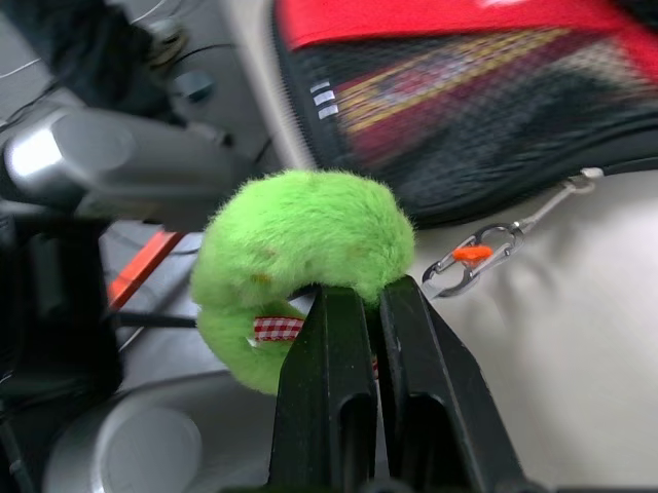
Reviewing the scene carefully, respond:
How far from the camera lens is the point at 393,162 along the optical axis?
0.146 meters

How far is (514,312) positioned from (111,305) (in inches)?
10.68

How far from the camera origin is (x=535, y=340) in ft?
0.459

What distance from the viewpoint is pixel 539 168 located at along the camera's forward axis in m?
0.139

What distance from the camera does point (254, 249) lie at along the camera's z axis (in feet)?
0.277

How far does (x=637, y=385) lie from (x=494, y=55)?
0.128 meters

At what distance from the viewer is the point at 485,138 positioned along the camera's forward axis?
0.142m

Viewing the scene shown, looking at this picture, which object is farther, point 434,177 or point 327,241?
point 434,177

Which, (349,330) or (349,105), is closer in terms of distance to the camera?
(349,330)

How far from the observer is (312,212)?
0.276ft

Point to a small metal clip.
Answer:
[473,252]

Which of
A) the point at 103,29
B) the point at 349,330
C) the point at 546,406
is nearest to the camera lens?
the point at 349,330

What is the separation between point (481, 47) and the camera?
155 millimetres

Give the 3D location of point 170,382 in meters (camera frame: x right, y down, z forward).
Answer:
(-0.105, 0.090, 0.268)

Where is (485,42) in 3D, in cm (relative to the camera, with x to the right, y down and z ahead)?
(6.2, -8.0, 15.5)

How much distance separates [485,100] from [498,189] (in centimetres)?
3.5

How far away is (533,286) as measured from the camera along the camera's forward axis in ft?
0.471

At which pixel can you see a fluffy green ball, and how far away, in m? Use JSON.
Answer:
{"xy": [298, 248], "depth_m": 0.084}

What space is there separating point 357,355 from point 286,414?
0.57 inches
